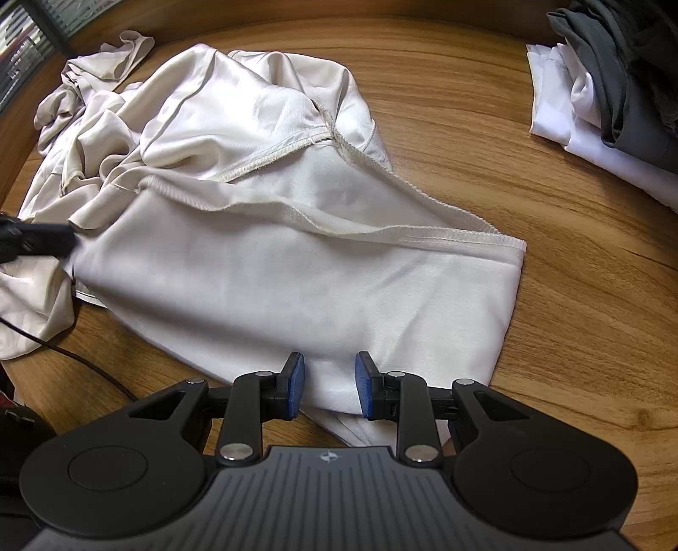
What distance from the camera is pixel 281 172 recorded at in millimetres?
183

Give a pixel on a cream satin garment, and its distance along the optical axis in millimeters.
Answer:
(263, 263), 161 millimeters

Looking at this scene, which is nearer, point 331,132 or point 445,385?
point 445,385

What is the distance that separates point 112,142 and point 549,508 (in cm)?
38.0

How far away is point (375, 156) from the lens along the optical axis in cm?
19.9

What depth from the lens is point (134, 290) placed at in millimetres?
155

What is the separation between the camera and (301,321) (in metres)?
0.153

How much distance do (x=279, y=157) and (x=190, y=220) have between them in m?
0.066

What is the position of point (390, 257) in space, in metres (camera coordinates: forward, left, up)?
(0.155, -0.031, 0.012)

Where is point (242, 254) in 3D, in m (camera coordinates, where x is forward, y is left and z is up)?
(0.162, 0.045, 0.015)

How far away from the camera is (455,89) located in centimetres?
23.1

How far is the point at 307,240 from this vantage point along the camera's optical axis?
0.161 m

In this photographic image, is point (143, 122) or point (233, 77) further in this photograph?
point (143, 122)

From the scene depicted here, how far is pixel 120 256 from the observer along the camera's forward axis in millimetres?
156

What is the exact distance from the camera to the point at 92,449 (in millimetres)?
46

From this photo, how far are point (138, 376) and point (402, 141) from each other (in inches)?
10.58

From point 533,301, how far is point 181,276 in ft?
0.677
